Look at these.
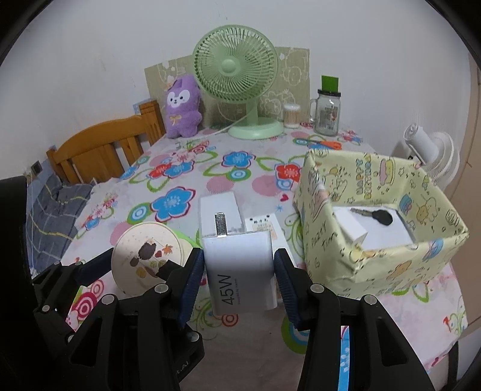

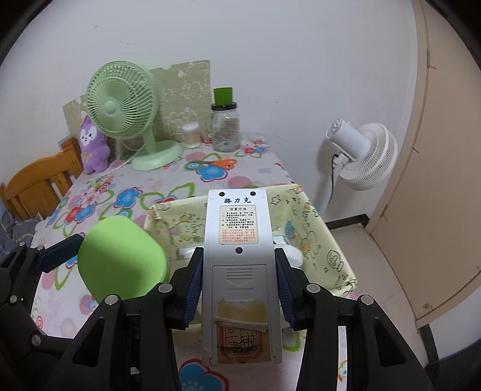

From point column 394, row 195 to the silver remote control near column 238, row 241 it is 122.5 centimeters.
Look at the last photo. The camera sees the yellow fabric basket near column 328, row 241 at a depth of 17.2 centimeters.
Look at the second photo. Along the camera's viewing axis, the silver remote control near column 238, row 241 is 11.3 centimeters out.
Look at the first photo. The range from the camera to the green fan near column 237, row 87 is 37.3 centimeters.
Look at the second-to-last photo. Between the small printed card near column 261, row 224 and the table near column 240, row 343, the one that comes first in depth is the table.
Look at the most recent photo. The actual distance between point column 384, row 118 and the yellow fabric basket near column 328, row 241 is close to 93.7 centimeters.
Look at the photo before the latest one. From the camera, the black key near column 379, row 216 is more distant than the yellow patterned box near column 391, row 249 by 13.0 centimeters.
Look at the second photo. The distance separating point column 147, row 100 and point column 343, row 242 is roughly 132.2 centimeters.
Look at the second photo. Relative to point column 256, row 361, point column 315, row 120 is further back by 57.6 centimeters.
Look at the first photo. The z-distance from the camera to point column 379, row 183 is 21.3 centimeters.
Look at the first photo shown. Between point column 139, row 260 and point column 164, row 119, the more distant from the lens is point column 164, row 119.
